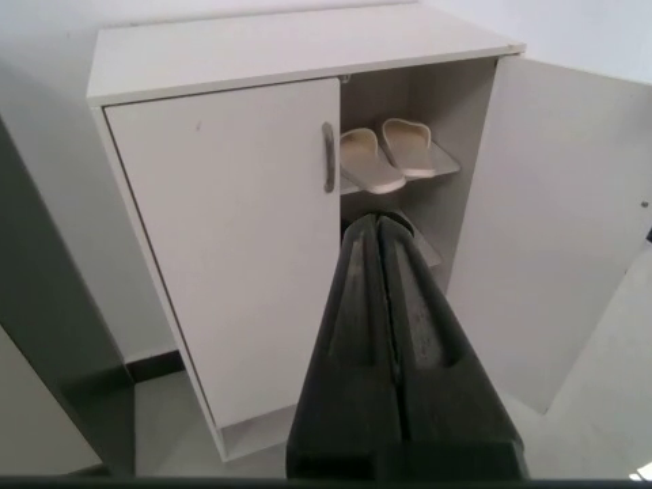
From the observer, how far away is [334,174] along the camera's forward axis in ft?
1.75

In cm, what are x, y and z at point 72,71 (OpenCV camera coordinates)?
(-35.3, -24.1, 63.3)

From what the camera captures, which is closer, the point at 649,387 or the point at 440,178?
the point at 440,178

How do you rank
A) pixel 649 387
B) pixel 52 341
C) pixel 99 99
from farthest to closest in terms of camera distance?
pixel 649 387 > pixel 52 341 > pixel 99 99

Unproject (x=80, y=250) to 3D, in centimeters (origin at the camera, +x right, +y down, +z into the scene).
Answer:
(-43.5, 1.1, 80.2)

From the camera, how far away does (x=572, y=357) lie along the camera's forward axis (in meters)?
0.68

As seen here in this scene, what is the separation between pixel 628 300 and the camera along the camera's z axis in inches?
47.58

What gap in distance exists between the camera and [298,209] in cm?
55.5

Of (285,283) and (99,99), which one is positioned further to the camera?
(285,283)

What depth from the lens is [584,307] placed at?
62.0cm

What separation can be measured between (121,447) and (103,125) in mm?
675

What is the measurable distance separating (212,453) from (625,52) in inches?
48.79

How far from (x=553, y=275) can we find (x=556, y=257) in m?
0.03

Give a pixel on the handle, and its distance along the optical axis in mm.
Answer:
(329, 155), 514 mm

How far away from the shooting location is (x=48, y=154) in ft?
2.26

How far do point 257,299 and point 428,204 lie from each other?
14.81 inches

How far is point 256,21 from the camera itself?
63.7cm

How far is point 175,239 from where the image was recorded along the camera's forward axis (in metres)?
0.52
